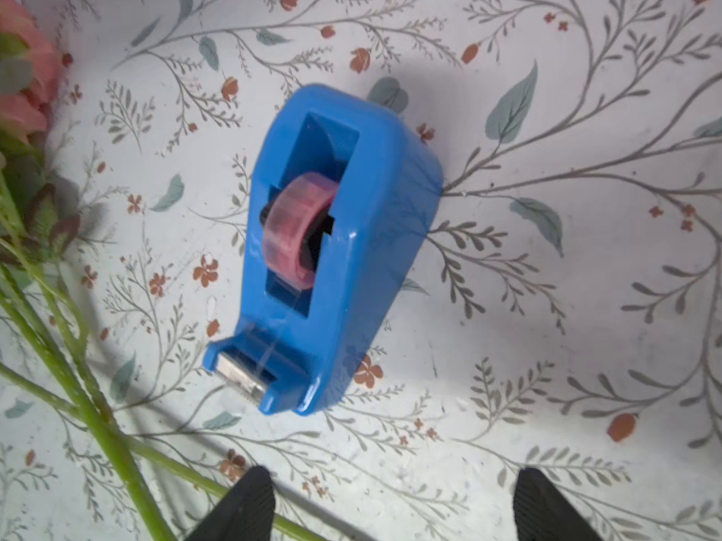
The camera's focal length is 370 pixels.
Work out how far the surface at 640,258 is from the stems at 93,418. I need it in millimetres. Just the number.
=> 265
Work out how far the surface at 77,279 is from the surface at 201,391. I need it in millimetres. Just the number.
=> 120
Work out how far the surface at 713,11 is from the surface at 59,259. I need it in millimetres. Just the number.
=> 339
Work out how far the surface at 289,504 is from the surface at 342,450. I need it in millimetres. Just the number.
=> 40
Would you say the stems at 93,418 or the surface at 713,11 is farther from the camera?
=> stems at 93,418
Where along the depth axis is the surface at 59,259, counting from the camera, in millimetres? Just the number.
=> 239
Can you tell if the surface at 77,279 is closer to the camera than the surface at 201,391? Reply YES or NO.
=> NO.
Is the surface at 640,258 more than 58mm from where the picture was taken? Reply YES or NO.
=> YES.
